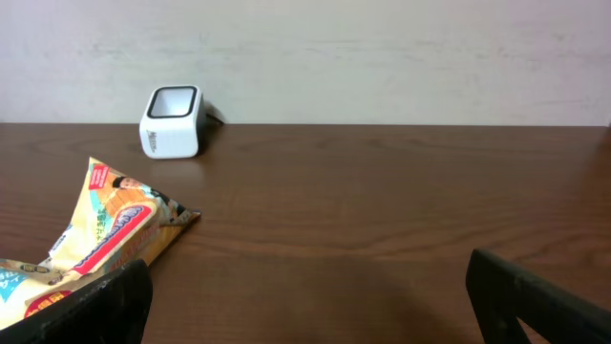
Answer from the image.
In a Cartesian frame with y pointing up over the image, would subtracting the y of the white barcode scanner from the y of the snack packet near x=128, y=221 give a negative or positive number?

Negative

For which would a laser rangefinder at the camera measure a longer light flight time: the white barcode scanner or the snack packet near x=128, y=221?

The white barcode scanner

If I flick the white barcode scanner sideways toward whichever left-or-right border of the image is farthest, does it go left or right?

Right

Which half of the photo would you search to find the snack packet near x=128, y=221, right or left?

Left

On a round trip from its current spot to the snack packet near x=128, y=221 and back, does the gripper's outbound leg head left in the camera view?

Yes

